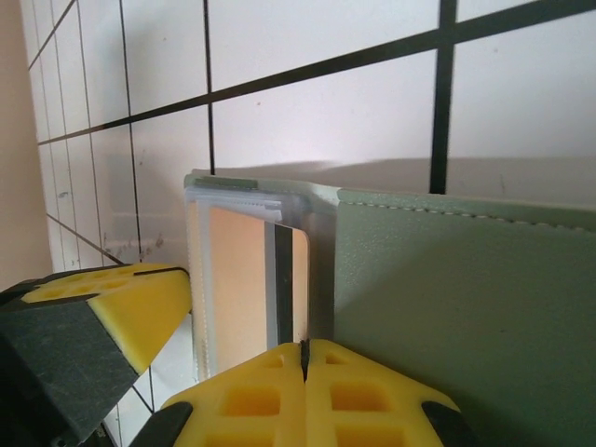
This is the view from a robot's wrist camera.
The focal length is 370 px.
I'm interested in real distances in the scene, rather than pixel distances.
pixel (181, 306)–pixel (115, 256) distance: 156 mm
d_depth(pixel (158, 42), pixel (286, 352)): 95 mm
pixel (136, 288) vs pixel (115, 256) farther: pixel (115, 256)
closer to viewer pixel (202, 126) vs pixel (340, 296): pixel (340, 296)
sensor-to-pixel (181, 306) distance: 156 mm
